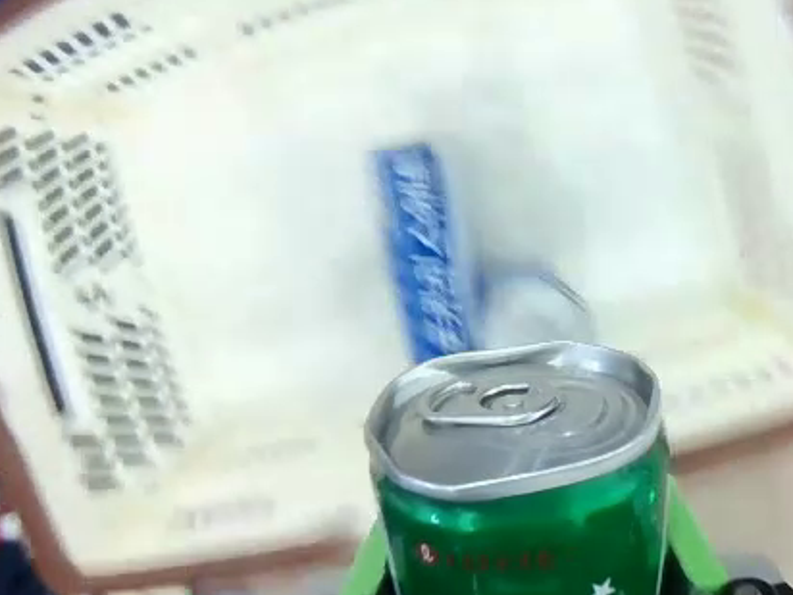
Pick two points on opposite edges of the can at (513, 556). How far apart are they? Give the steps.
Actual span ≈ 4.6 cm
Edges: (391, 572), (666, 537)
Span in the image = √((666 - 391)² + (572 - 537)²) = 277 px
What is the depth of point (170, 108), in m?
0.418
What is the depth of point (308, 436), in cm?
41.9
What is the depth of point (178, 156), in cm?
42.5
